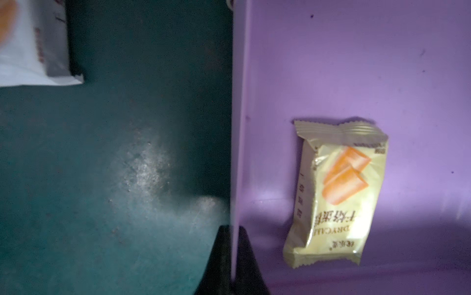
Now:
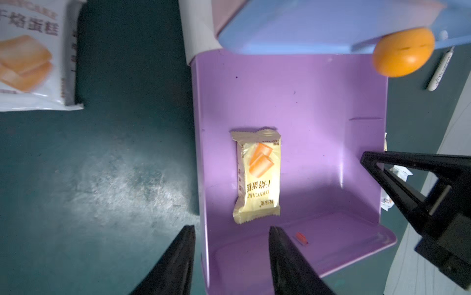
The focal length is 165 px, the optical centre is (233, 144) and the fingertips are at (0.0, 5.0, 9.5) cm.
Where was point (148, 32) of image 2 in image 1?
out of view
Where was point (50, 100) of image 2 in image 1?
[27, 68]
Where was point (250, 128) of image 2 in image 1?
[329, 119]
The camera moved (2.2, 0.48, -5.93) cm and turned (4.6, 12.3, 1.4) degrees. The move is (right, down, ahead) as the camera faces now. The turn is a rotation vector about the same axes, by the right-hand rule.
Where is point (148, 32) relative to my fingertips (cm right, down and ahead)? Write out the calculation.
Match in image 1: out of view, so can't triangulate
Depth by eye ≈ 13.5 cm
Right of the camera ≈ -7.0 cm
Down from the camera ≈ -8.6 cm
From the fingertips = (right, down, depth) - fingertips = (-7.0, -8.6, 13.5) - (0.0, 5.0, 9.5) = (-7.0, -13.6, 4.0) cm
Between the fingers? no
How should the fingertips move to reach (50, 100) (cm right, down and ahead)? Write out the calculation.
Match in image 1: (27, 68)
Lens distortion: small
Without the rotation = (27, 68) rotated by (-4.6, -12.3, -1.4) degrees = (-88, 65)
Parallax in x = -88 - 50 = -138 px
Pixels from centre = -88 - 233 = -321 px
Depth = (focal length · move right - pixels from centre · move ahead) / parallax = (165 · 2.2 - (-321) · (-5.93)) / (-138) = (363 - 1903.53) / (-138) = -1540.53 / (-138) = 11.2 cm
Right of the camera ≈ -12.4 cm
Down from the camera ≈ -2.8 cm
From the fingertips = (right, down, depth) - fingertips = (-12.4, -2.8, 11.2) - (0.0, 5.0, 9.5) = (-12.4, -7.8, 1.7) cm
Between the fingers? no
